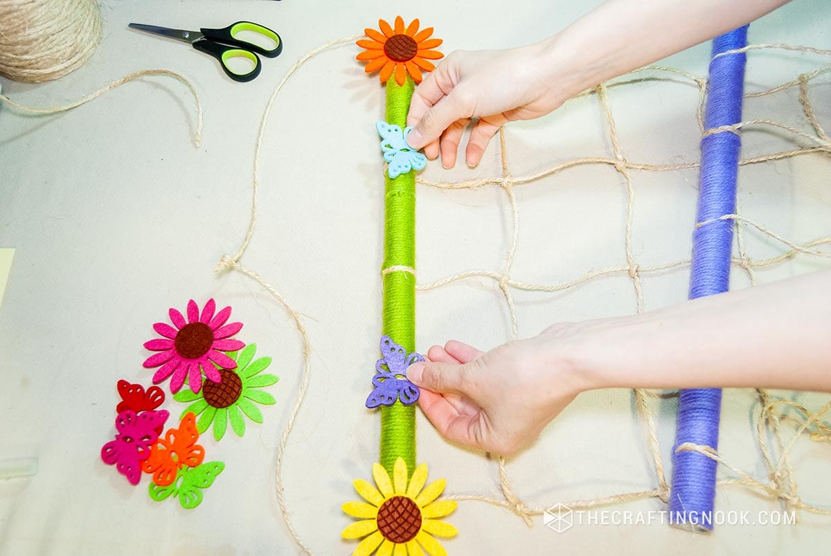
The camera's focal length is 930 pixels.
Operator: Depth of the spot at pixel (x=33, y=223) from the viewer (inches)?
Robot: I'd say 36.8 in.
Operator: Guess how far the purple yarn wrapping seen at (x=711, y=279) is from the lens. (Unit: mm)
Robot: 852 mm.
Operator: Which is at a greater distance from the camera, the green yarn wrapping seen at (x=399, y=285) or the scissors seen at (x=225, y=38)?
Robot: That would be the scissors.
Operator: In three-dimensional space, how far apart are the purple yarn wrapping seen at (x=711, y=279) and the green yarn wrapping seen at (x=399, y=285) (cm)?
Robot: Looks like 28.7 cm.
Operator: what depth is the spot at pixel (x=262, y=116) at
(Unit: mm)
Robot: 971 mm from the camera.
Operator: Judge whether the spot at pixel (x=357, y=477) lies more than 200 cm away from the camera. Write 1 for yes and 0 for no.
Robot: 0
